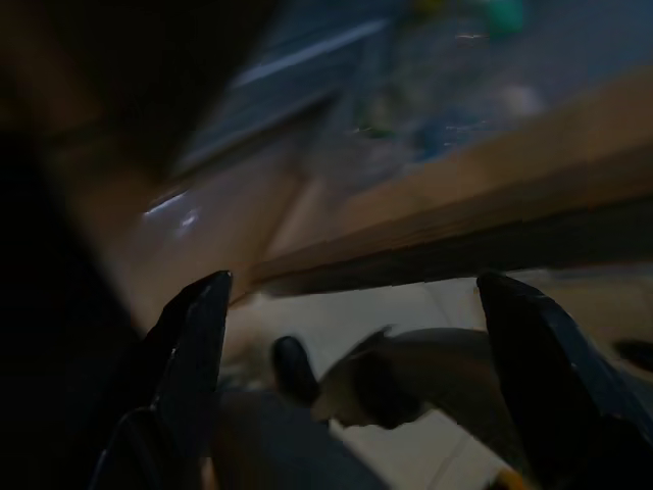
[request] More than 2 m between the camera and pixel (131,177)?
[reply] No
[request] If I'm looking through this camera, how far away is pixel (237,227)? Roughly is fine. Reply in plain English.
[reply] From the lens, pixel (237,227) is about 79 cm away.
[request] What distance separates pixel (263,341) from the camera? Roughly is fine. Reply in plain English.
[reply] The range from the camera to pixel (263,341) is 73 cm.
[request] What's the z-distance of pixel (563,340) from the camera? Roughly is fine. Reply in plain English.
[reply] Seen from the camera, pixel (563,340) lies at a depth of 7 cm.
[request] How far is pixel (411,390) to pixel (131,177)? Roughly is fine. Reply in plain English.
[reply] The vector from pixel (411,390) to pixel (131,177) has a length of 66 cm.
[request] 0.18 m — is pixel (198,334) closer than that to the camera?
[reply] Yes
